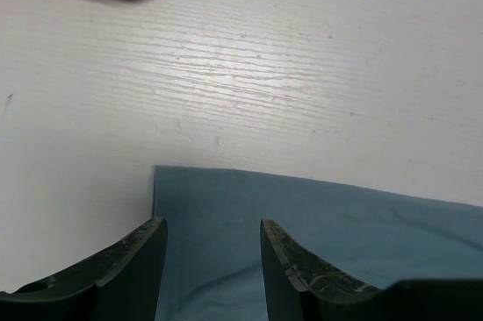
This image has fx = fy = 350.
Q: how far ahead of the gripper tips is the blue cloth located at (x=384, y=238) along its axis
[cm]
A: 7.7 cm
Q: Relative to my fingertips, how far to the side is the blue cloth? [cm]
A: 14.6 cm right
